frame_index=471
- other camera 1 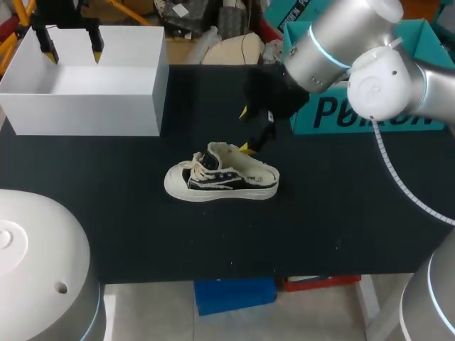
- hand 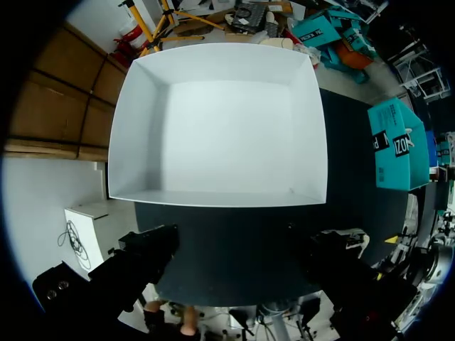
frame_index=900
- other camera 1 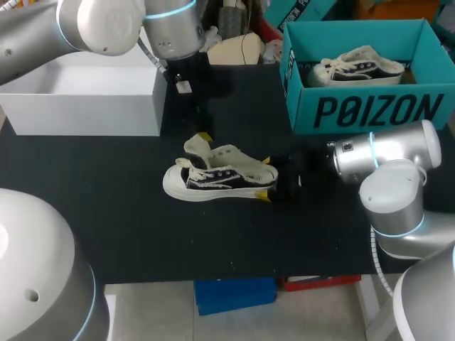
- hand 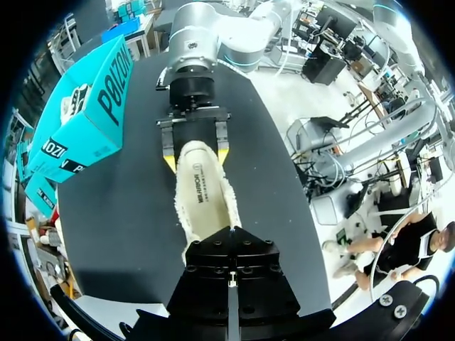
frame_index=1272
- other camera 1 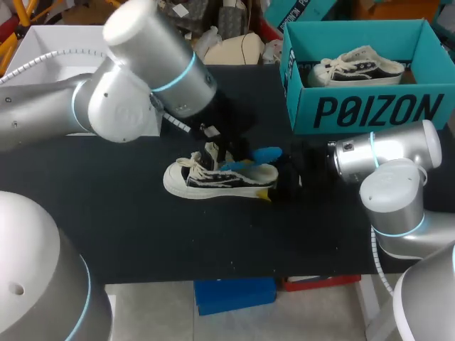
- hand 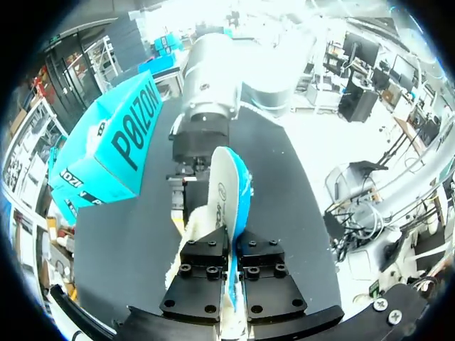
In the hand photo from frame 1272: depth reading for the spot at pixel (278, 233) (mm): 241
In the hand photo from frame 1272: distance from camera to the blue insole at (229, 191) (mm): 106
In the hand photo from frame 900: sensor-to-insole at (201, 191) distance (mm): 257
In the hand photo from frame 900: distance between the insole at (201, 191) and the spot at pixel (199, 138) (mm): 122
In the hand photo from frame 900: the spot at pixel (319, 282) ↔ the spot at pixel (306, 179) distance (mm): 859
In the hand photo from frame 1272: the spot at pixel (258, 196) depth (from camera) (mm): 279
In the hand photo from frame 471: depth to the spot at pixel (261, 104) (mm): 342
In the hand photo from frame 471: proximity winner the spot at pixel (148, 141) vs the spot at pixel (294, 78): spot at pixel (294, 78)
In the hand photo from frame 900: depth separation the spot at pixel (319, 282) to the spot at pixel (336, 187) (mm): 626
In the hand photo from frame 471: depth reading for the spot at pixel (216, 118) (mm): 340
